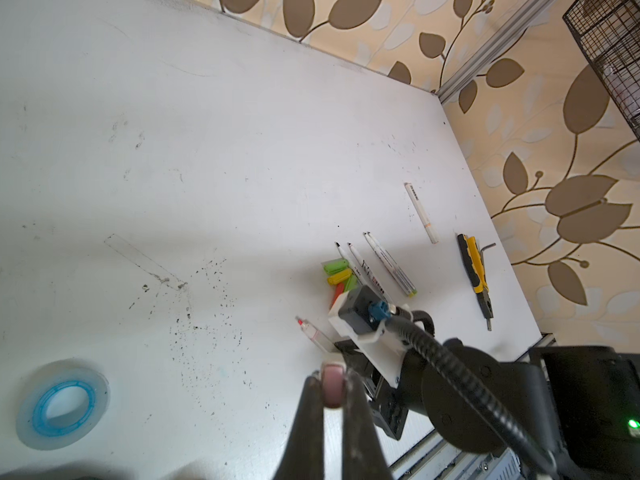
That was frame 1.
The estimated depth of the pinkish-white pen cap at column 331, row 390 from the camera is eighty-eight millimetres.
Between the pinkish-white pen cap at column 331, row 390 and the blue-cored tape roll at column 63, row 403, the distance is two hundred sixty-four millimetres.
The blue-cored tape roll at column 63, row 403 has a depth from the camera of two hundred twenty-seven millimetres.
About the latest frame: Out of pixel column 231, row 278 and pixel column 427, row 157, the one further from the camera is pixel column 427, row 157.
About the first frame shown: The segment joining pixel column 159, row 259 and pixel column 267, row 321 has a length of one hundred thirty-six millimetres.
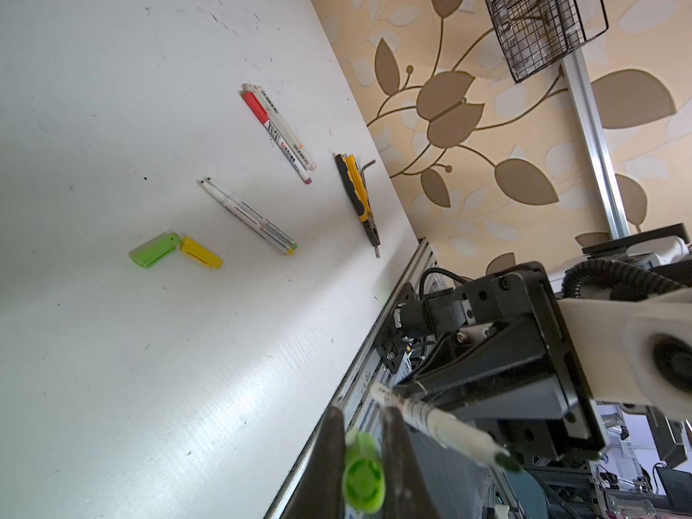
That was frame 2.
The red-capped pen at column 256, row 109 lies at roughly four hundred fourteen millimetres from the camera.
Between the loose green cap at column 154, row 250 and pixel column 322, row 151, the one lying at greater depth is pixel column 322, row 151.
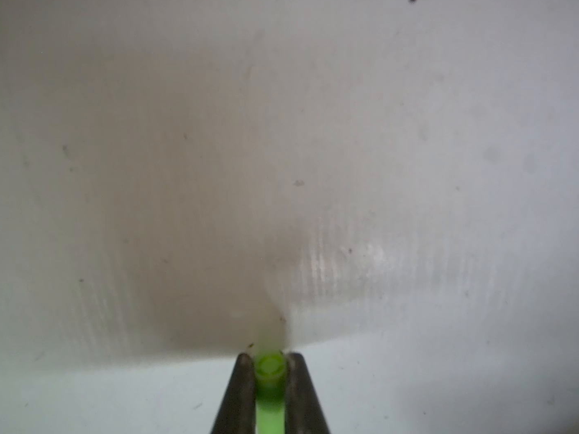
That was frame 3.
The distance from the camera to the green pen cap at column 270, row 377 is eighty-nine millimetres.
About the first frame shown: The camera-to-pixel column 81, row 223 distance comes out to two hundred seventy-nine millimetres.
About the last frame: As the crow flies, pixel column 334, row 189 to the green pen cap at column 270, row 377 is sixty millimetres.
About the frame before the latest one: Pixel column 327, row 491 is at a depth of sixty-two millimetres.
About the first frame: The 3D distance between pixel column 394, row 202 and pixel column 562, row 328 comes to five hundred fifty-nine millimetres.
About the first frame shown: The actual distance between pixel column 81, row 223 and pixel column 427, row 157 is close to six hundred sixty millimetres.
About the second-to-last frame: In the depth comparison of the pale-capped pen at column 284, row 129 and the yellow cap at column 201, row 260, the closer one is the yellow cap.
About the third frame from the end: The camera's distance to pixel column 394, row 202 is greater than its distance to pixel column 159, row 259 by two hundred thirty-three millimetres.
